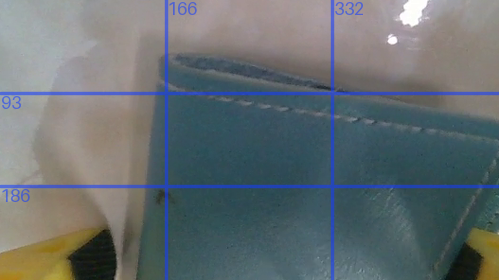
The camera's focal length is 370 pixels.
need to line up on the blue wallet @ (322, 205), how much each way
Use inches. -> 0.3 inches right, 1.0 inches up.
